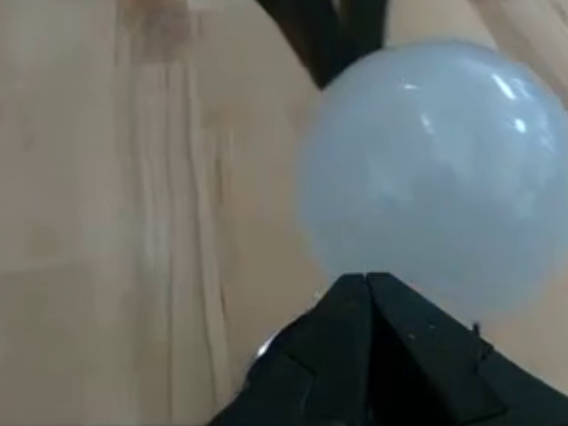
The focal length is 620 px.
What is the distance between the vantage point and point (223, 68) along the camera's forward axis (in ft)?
1.184

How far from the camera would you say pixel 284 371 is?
71 millimetres

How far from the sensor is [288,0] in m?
0.147

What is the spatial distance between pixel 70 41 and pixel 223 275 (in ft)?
0.657

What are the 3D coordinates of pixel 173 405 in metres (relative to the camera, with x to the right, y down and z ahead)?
(-0.040, 0.070, 0.232)

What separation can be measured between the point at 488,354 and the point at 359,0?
99 mm

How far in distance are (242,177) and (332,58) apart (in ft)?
0.534

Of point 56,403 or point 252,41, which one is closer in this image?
point 56,403

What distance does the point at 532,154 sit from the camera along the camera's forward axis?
0.119 m

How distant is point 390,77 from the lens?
0.127 metres

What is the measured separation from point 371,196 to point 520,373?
0.058m

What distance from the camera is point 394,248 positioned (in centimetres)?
12.3

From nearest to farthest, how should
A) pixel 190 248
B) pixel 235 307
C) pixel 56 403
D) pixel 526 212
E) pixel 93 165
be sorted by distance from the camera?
pixel 526 212, pixel 56 403, pixel 235 307, pixel 190 248, pixel 93 165

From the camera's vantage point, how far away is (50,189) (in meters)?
0.303

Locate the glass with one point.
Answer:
(267, 354)

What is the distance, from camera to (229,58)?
0.366m

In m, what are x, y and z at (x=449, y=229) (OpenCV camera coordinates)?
(0.032, 0.003, 0.120)
